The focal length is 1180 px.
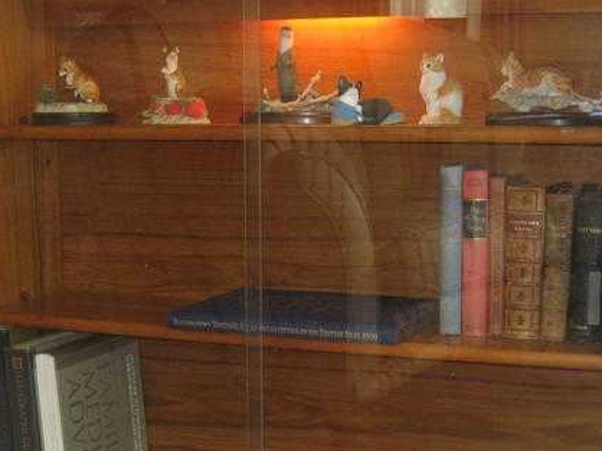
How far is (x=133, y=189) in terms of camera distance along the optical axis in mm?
2101

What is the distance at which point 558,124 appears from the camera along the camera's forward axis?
1.70 m

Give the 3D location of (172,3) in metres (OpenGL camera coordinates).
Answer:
(-0.21, 0.36, -1.95)

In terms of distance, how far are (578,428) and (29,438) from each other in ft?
3.19

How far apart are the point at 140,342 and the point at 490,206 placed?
2.27ft

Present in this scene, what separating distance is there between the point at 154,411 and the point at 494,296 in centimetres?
70

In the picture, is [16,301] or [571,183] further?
[16,301]

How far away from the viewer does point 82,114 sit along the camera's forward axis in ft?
6.79

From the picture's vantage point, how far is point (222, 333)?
198 cm

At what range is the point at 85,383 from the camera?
212 centimetres

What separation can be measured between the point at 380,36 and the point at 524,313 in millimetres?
473

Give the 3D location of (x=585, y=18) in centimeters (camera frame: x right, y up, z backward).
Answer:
(40, 29, -167)

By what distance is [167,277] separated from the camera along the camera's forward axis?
2.09 metres

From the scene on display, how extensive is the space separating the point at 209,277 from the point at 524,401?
578 millimetres

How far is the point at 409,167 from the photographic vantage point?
5.91ft

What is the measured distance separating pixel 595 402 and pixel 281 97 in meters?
0.68

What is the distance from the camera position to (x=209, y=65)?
6.35 ft

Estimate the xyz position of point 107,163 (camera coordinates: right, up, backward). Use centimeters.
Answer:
(-34, 11, -208)

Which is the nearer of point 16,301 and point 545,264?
point 545,264

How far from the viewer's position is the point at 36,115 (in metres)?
2.10

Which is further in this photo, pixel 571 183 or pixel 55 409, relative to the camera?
pixel 55 409
